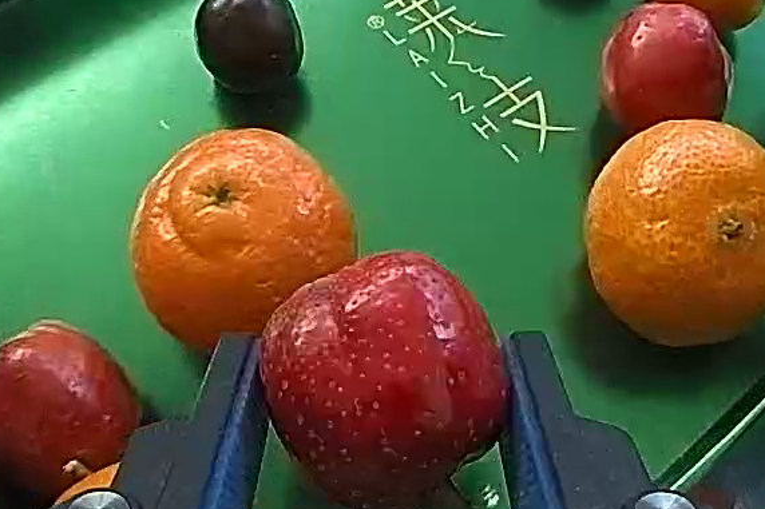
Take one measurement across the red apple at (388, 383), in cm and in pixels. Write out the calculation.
Physical span ~ 3.2 cm
Endpoints: (281, 437), (492, 332)
Apparent span = sqrt((492 - 281)**2 + (437 - 332)**2) = 236 px
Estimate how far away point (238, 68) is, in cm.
19.4
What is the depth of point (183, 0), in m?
0.23
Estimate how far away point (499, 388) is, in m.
0.10
